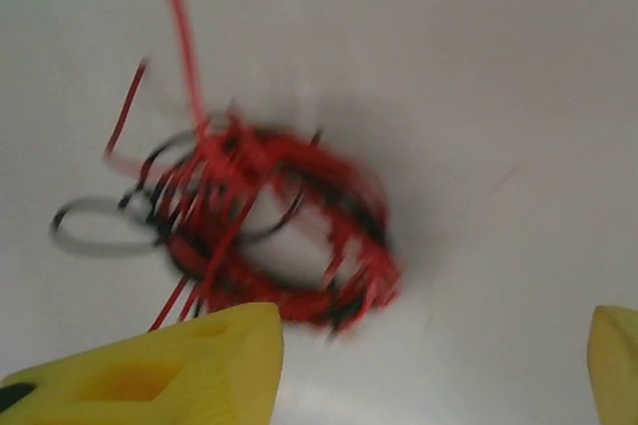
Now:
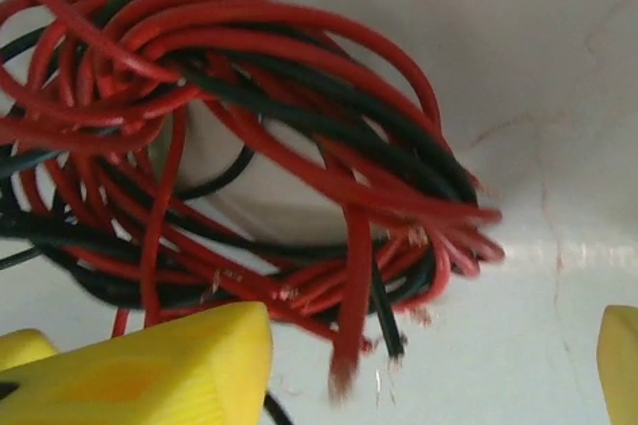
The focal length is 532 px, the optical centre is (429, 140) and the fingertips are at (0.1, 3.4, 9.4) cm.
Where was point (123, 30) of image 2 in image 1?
[251, 148]
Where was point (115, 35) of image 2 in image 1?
[247, 150]
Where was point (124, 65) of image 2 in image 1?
[246, 164]
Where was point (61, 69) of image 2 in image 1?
[213, 157]
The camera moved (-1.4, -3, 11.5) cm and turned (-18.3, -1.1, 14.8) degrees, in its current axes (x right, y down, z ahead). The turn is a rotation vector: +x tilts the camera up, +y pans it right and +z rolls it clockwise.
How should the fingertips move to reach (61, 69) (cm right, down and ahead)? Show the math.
In image 1: (213, 157)
Lens distortion: small
Without the rotation = (213, 157) rotated by (18.3, 1.1, -14.8) degrees = (209, 41)
Parallax in x = 209 − 61 = 148 px
Pixels from centre = 209 − 429 = -220 px
Depth = (focal length × move right − pixels from centre × move ahead) / parallax = (532 × (-1.4) − (-220) × 11.5) / 148 = (-744.8 − (-2530)) / 148 = 1785.2 / 148 = 12.1 cm
Right of the camera = (x − centre x) × depth / focal length = (61 − 429) × 12.1 / 532 = -8.4 cm
Down from the camera = (y − centre y) × depth / focal length = (69 − 140) × 12.1 / 532 = -1.6 cm
Offset = (right, down, depth) − fingertips = (-8.4, -1.6, 12.1) − (0.1, 3.4, 9.4) = (-8.5, -5.0, 2.7) cm
Between the fingers? no
